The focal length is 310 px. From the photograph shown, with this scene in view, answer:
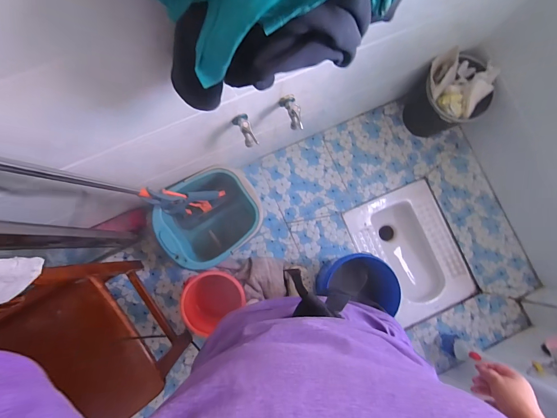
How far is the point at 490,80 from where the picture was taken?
1.12m

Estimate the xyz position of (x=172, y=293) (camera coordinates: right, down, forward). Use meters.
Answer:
(-0.436, 0.349, 1.283)

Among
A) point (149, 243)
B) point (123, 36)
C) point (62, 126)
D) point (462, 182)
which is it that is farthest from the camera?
point (462, 182)

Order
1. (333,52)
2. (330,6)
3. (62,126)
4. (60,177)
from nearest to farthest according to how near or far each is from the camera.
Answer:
(330,6) → (333,52) → (62,126) → (60,177)

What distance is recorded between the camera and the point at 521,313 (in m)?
1.30

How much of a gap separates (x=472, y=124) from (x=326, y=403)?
4.869 feet

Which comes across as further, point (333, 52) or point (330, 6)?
point (333, 52)

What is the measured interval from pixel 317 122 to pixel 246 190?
0.45 m

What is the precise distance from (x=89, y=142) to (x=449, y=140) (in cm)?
139.7

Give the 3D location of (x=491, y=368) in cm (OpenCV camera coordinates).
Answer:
(37.2, 27.8, 54.5)

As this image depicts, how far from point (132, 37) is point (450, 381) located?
1487 millimetres

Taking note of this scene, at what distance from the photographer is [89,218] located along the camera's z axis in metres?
1.07

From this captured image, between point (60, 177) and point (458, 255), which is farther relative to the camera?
point (458, 255)

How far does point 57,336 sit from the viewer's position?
2.693 feet

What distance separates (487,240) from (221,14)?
58.18 inches

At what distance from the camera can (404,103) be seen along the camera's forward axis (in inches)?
53.62

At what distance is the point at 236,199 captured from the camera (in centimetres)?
126.2

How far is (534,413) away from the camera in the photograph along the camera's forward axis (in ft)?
1.46

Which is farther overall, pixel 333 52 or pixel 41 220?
pixel 41 220

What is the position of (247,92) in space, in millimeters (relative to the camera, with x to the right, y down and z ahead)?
(-79, -293, 786)

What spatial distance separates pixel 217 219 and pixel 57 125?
734mm

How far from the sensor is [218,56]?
0.31 m

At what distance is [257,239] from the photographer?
1302mm
